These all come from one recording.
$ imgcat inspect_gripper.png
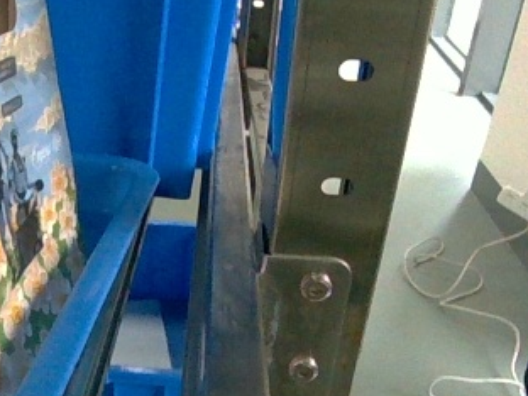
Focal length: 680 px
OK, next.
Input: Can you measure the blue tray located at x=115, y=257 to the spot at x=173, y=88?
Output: approx. 15.3 cm
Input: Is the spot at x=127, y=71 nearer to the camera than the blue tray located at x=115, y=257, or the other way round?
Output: the blue tray located at x=115, y=257
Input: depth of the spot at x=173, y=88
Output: approx. 40.3 cm
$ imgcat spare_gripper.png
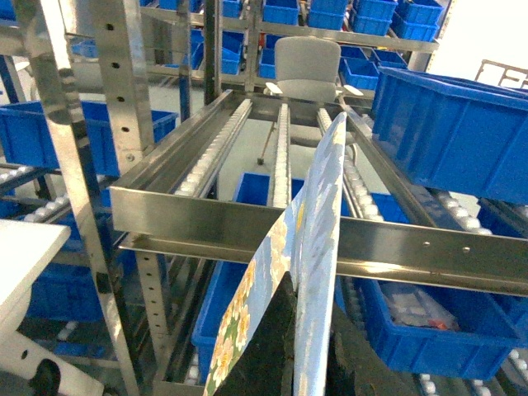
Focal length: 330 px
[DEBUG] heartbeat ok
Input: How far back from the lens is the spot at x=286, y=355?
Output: approx. 6.7 cm
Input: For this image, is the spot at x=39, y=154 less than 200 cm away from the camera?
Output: yes
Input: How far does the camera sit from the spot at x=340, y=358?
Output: approx. 6.6 cm
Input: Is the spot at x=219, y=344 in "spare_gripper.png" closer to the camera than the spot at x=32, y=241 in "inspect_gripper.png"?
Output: yes
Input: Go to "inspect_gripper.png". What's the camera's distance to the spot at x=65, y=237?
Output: approx. 29.7 cm
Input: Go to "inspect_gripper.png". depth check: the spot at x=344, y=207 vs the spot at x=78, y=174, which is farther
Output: the spot at x=78, y=174
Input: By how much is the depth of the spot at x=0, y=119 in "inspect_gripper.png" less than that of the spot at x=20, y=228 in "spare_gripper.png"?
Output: 38.0 cm
